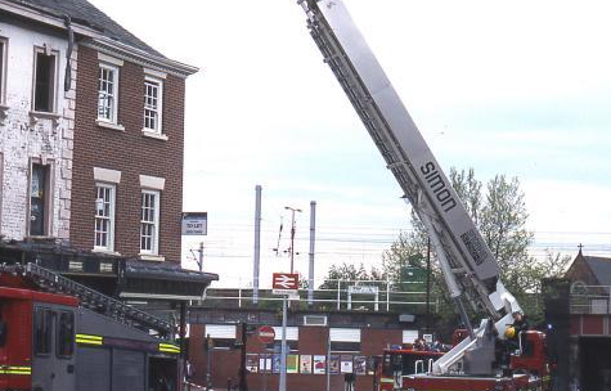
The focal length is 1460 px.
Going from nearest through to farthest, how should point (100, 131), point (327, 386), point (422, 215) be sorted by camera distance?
point (422, 215) < point (100, 131) < point (327, 386)

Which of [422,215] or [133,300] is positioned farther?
[133,300]

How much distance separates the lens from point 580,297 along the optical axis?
66.4 m

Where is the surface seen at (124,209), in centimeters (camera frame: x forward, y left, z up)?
(3792, 467, -35)

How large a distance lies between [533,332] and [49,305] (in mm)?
21699

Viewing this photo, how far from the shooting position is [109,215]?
37619 mm

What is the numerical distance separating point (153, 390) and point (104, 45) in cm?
1385

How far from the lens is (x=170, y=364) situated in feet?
84.6

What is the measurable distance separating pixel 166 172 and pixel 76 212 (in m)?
4.03

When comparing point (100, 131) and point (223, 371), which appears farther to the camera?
point (223, 371)

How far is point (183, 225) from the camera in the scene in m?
40.5

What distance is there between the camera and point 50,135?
1401 inches

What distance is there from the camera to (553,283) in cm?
6658

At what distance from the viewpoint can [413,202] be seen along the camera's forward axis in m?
31.6

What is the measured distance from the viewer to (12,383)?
65.2ft

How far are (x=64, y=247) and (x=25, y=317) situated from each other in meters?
14.9

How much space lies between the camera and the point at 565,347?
66114 millimetres

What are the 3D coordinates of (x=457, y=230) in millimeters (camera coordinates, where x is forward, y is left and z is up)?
(31667, -3301, -769)

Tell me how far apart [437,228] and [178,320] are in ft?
51.9

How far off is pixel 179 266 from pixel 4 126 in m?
7.30

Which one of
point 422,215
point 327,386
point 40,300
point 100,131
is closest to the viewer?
point 40,300

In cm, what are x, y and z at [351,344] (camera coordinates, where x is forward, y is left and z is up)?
(6633, -211, -676)

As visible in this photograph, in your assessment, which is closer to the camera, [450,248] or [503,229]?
[450,248]
